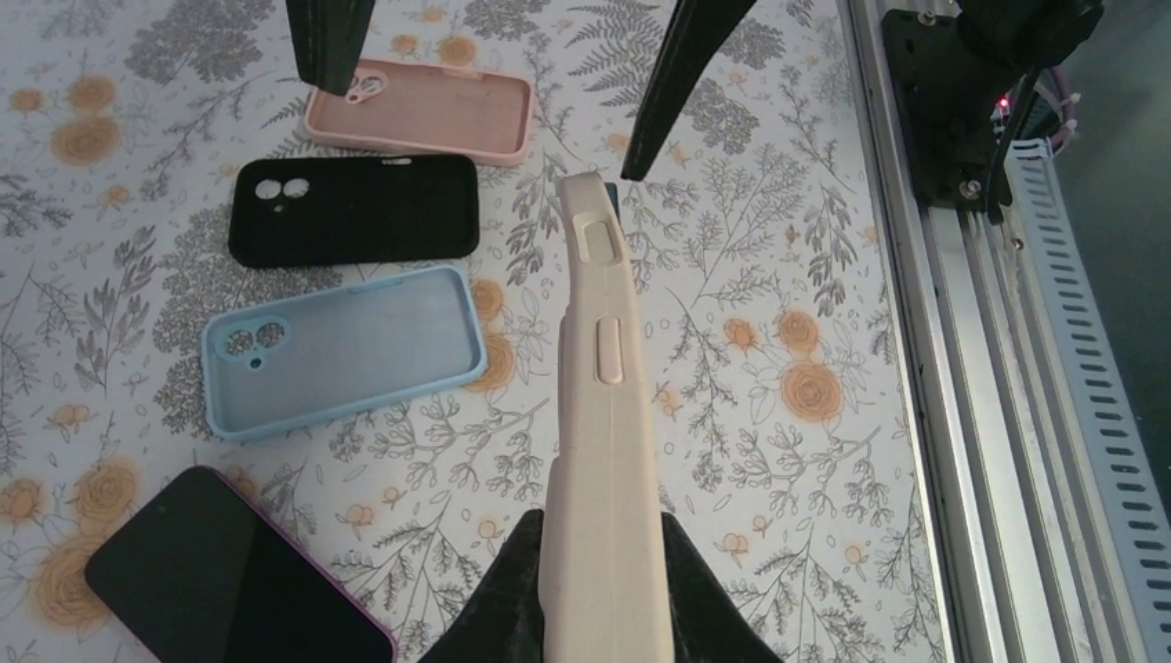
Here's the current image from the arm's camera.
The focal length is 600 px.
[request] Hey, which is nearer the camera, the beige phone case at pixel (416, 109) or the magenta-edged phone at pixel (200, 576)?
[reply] magenta-edged phone
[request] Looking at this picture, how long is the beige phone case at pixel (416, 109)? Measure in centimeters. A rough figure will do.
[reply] 15
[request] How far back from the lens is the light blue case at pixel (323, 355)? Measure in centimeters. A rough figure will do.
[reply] 35
